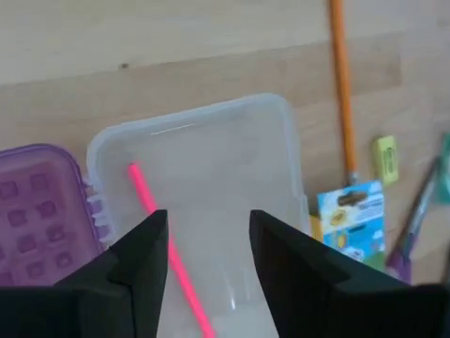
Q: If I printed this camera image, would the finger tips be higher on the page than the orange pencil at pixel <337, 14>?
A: No.
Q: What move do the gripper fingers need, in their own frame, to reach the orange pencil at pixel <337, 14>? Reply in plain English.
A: 4.5 in to the right, 3.6 in up and 6.9 in forward.
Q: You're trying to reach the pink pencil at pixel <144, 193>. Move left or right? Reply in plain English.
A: Looks like left.
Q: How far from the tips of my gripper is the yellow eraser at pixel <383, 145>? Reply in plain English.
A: The yellow eraser at pixel <383, 145> is 9.6 in away.
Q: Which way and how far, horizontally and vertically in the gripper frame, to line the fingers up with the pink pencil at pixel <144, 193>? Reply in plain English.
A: The in-plane displacement from the gripper axis to the pink pencil at pixel <144, 193> amounts to 1.4 in to the left and 1.0 in down.
